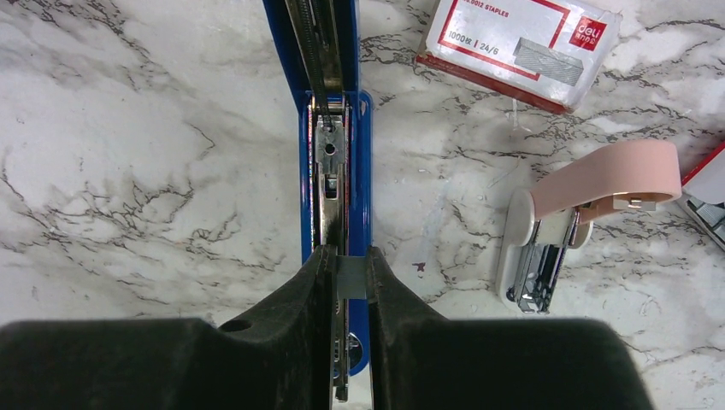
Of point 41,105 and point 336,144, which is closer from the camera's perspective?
point 336,144

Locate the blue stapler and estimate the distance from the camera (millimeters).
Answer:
(361,163), 162 millimeters

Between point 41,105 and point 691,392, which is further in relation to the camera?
point 691,392

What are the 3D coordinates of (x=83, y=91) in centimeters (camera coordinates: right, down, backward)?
(-13.0, -5.3, -17.0)

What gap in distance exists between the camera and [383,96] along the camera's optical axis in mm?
165

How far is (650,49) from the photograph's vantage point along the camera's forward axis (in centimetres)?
15.5

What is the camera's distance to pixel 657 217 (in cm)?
17.8

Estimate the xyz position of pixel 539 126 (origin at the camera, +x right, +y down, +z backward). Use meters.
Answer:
(0.079, -0.036, -0.167)

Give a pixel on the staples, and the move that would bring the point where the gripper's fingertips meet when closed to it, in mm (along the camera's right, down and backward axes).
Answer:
(350,278), offset (0, 8, 9)

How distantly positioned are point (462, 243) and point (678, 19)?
129 mm

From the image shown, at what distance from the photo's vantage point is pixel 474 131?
0.168 metres

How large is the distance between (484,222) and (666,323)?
0.117 m

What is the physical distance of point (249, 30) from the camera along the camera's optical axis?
6.25 inches

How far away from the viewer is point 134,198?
0.185m

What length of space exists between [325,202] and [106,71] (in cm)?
11.9

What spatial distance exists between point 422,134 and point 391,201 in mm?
35

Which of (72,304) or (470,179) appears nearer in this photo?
(470,179)

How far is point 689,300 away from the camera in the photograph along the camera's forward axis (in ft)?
0.626

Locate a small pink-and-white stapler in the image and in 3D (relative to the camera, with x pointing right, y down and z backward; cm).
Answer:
[581,201], at (7.1, -0.2, -12.1)

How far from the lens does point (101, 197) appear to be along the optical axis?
0.186 m
